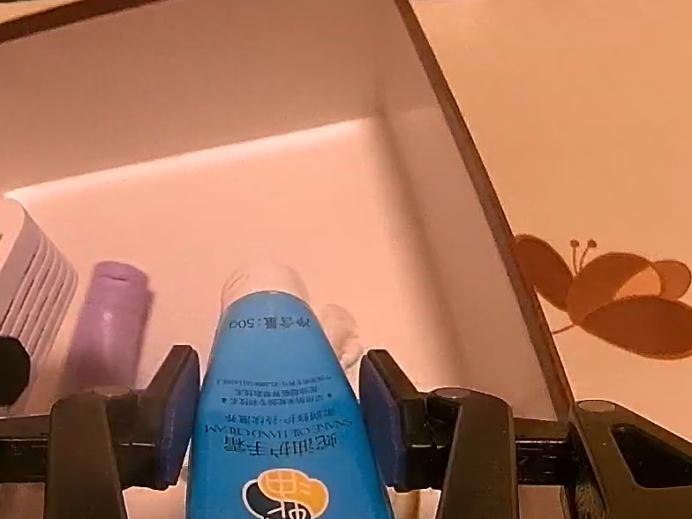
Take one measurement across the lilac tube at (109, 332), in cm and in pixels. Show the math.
Real size ~ 3.2 cm
Endpoints: (76, 326), (142, 339)
Apparent size = sqrt((142 - 76)**2 + (339 - 326)**2) = 67 px
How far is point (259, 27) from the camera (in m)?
0.320
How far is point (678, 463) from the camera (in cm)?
7.0
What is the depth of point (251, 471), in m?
0.101
